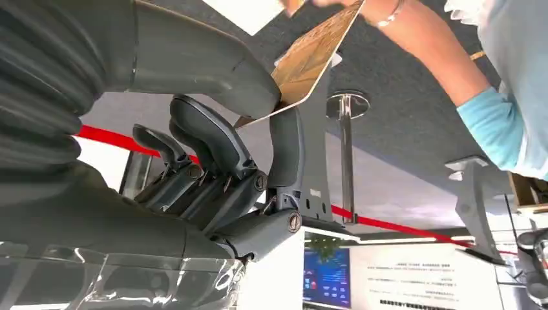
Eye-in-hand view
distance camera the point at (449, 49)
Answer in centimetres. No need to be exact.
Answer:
Roughly 56 cm.
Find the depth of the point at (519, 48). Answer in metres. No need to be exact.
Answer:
Maybe 0.53 m.
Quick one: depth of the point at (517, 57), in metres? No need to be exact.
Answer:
Depth: 0.54 m.
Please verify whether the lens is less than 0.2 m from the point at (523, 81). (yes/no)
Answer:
No.
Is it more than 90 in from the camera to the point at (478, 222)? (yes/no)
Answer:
Yes.
